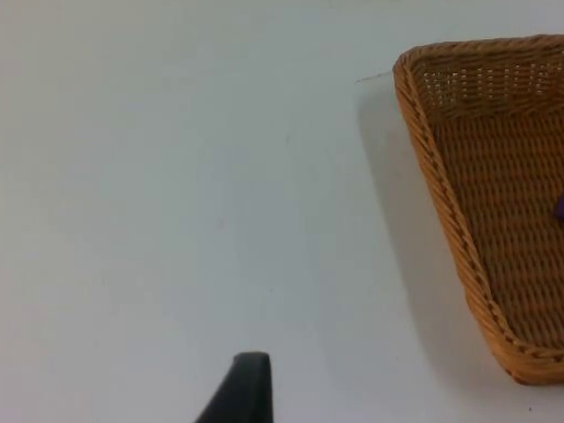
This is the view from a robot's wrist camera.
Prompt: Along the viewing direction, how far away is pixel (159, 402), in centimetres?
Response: Roughly 43.2 cm.

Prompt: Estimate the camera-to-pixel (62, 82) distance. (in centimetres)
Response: Roughly 65.0 cm.

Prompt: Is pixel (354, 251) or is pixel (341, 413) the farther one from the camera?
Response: Pixel (354, 251).

